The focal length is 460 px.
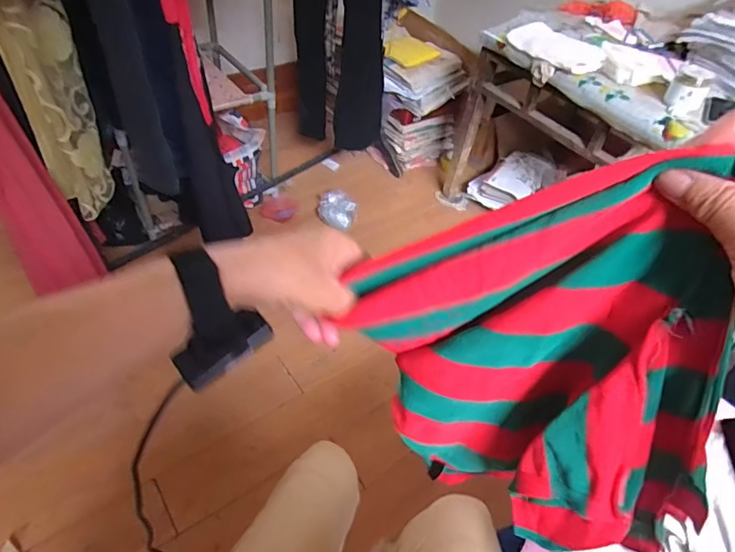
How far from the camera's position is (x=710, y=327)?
0.255m

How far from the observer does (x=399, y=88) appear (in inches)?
73.14

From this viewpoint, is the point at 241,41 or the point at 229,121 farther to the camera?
the point at 241,41

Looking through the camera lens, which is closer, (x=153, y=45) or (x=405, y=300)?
(x=405, y=300)

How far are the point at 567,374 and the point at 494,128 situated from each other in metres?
1.791

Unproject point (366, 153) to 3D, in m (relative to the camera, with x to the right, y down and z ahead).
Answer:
(-0.003, -0.542, 2.073)

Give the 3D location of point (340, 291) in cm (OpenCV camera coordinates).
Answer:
(-2.0, 1.1, 34.4)

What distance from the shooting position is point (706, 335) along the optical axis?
0.844ft

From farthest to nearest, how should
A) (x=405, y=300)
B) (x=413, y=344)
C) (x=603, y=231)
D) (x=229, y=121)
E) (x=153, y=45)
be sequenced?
(x=229, y=121)
(x=153, y=45)
(x=413, y=344)
(x=405, y=300)
(x=603, y=231)

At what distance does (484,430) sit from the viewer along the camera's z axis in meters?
0.390

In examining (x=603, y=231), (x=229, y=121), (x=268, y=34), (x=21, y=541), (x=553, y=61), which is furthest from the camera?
(x=229, y=121)

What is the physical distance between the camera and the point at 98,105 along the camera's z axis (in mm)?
1147

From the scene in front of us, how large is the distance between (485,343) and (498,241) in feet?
0.269

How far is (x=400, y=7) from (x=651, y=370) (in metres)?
1.525

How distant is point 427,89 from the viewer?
185.5cm

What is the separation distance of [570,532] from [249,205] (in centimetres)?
165.0

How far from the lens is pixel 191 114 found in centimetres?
101.4

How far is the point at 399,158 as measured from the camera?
2.082 metres

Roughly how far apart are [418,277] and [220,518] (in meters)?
0.983

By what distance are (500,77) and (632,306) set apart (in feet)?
5.027

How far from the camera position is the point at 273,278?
11.96 inches

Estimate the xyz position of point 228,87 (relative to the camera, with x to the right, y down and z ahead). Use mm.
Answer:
(-502, -677, 1696)

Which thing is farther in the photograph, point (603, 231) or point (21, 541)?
point (21, 541)
